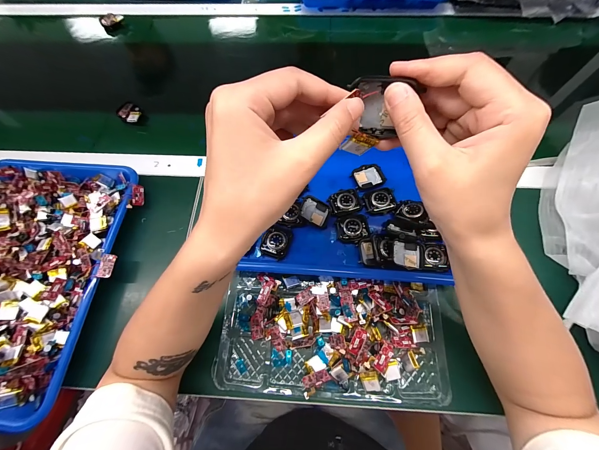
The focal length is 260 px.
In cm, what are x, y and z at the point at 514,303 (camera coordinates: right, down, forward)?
(15.3, 5.6, 18.5)

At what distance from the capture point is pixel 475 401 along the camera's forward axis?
0.918 feet

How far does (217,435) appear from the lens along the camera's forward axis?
42.7 centimetres

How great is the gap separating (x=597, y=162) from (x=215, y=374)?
531 mm

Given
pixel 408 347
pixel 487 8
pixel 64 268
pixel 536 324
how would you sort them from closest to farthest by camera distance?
1. pixel 536 324
2. pixel 408 347
3. pixel 64 268
4. pixel 487 8

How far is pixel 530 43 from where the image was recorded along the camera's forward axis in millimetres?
585

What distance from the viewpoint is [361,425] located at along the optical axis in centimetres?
40.9

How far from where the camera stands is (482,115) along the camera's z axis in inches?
5.64

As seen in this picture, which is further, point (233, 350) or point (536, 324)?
point (233, 350)

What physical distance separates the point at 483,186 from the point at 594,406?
236mm

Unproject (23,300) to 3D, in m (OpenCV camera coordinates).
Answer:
(-0.341, 0.093, 0.322)

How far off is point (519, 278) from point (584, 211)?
26.4cm

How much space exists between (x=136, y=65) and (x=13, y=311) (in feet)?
3.929

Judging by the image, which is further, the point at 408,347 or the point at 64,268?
the point at 64,268

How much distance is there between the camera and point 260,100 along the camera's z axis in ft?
0.437

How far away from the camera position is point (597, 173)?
1.058ft

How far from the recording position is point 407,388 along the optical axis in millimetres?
296

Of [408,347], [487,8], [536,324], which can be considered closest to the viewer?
[536,324]

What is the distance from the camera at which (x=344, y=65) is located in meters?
1.031

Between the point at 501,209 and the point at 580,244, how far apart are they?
0.259m

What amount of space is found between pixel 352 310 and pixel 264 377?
5.03 inches

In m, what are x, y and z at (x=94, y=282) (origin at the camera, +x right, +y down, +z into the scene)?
(-0.259, 0.072, 0.328)

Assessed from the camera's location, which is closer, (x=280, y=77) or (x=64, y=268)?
(x=280, y=77)
